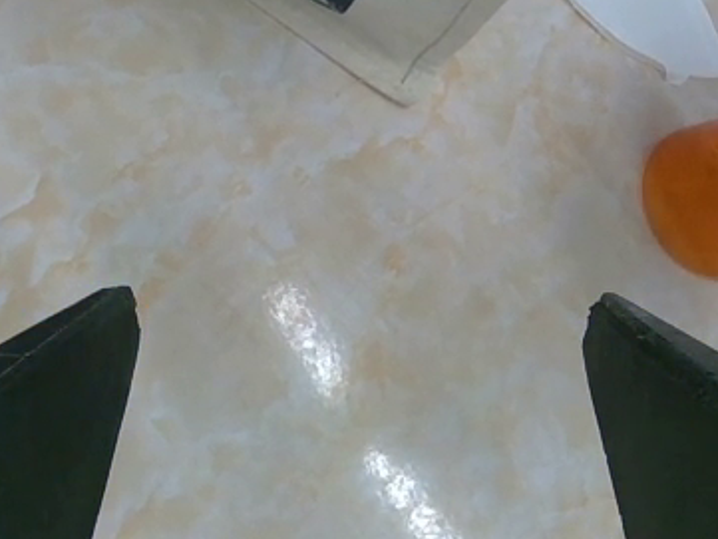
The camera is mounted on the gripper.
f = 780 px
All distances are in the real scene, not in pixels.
Give an estimate of the distance between point (20,392) and point (619,154).
Close to 39 centimetres.
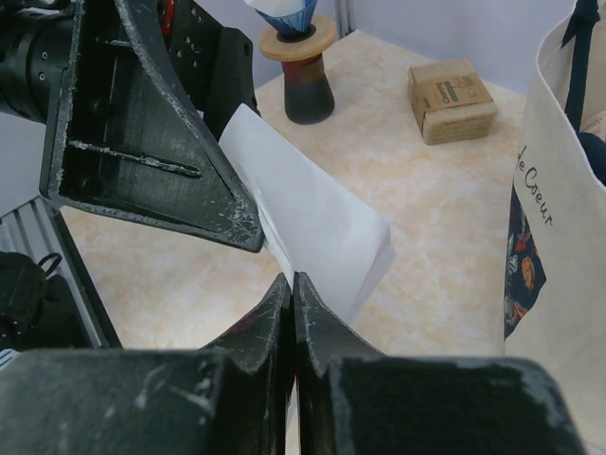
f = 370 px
Give an estimate of the distance between point (482,232) and point (207,136).
Close to 42 centimetres.
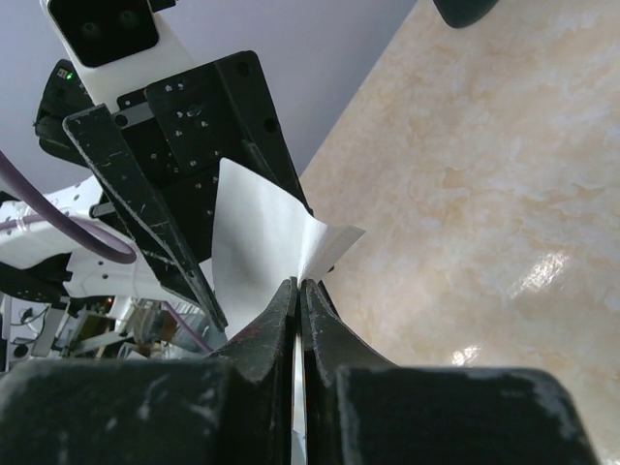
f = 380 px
Give an estimate of the distance between point (164,297) and point (602,118).
Close to 53 centimetres.
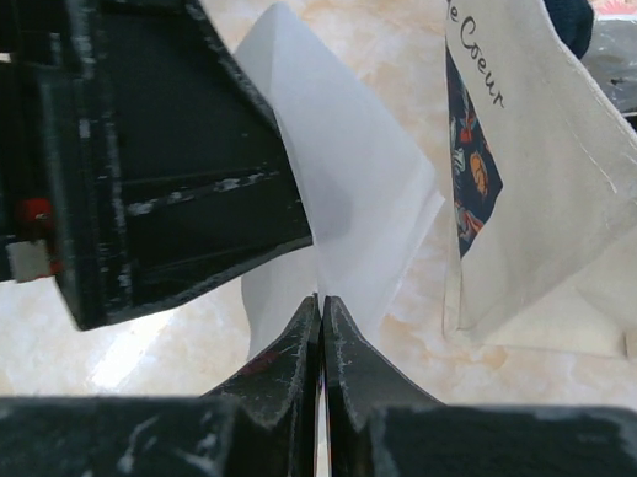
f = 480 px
Give an estimate of the distance between point (572,234) and point (381,384).
Close to 13 centimetres.
